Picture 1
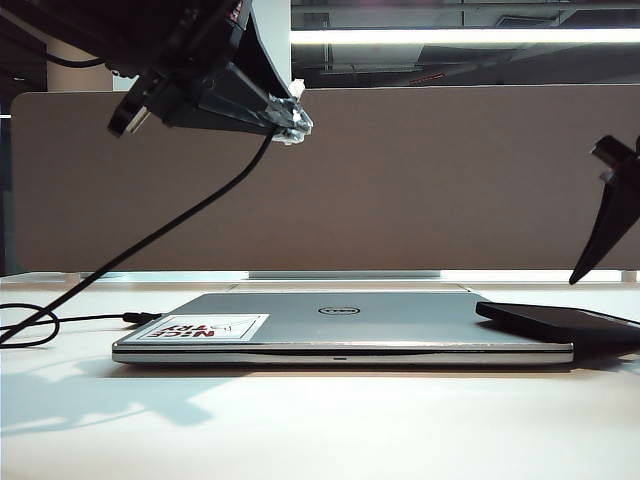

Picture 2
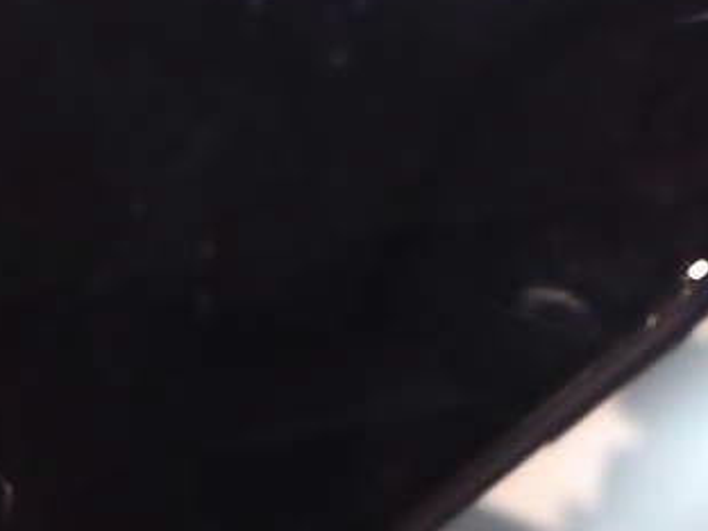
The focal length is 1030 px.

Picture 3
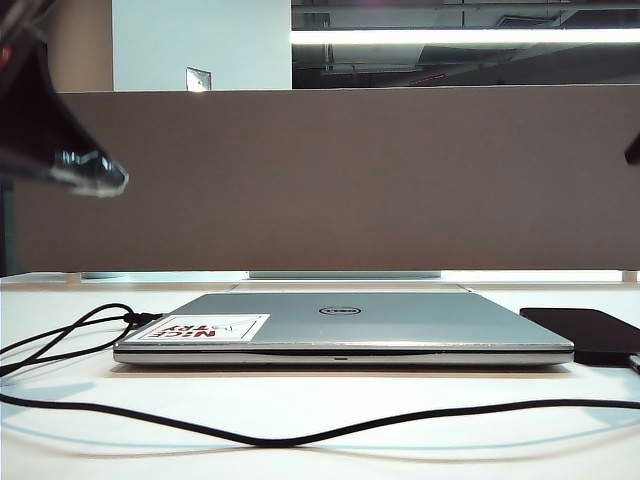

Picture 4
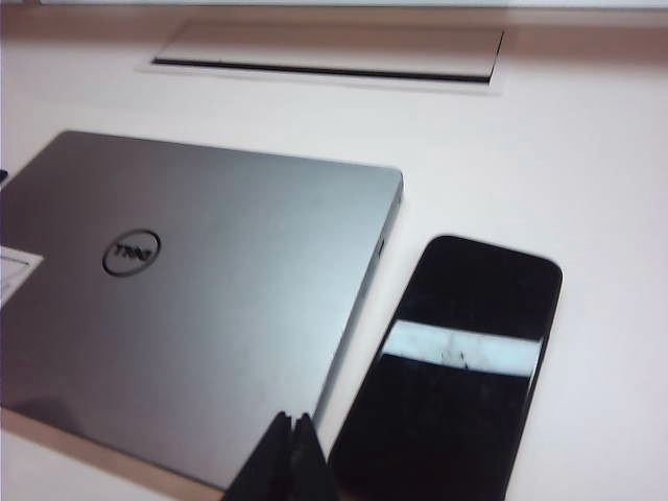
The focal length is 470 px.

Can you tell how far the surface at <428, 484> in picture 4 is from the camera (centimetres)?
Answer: 21.6
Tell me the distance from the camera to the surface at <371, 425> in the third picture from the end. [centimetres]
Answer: 10.5
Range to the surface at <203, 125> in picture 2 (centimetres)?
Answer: 10.8
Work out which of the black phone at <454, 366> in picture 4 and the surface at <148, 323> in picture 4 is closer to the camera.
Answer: black phone at <454, 366> in picture 4
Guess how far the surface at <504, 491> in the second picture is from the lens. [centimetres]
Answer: 12.1
